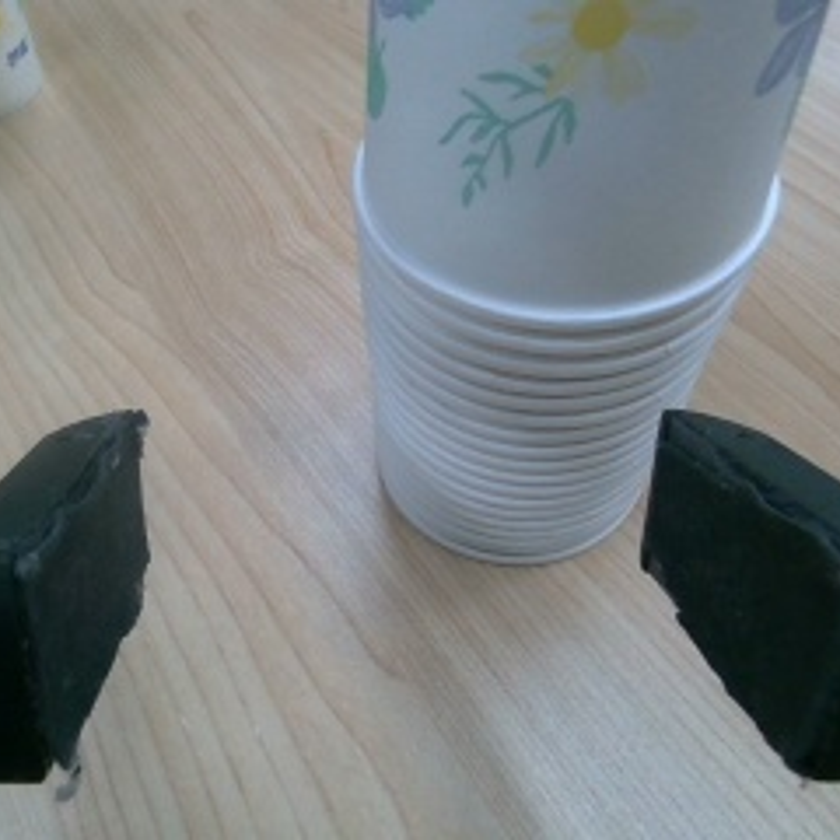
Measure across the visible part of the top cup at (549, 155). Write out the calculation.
Physical span ≈ 5.9 cm
Opposite edges: (365, 155), (778, 155)
Span in the image = 778 - 365 = 413 px
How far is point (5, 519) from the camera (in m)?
0.072
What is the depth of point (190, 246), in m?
0.270
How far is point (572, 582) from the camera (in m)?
0.190
